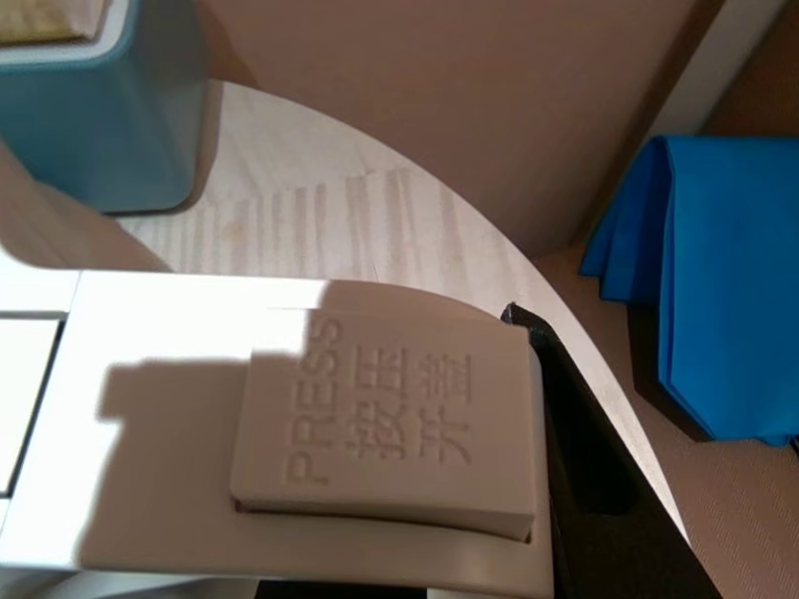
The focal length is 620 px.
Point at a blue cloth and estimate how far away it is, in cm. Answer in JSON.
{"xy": [791, 244], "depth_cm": 48.1}
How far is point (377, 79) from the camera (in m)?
0.438
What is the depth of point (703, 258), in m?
0.462
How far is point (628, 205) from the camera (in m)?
0.528
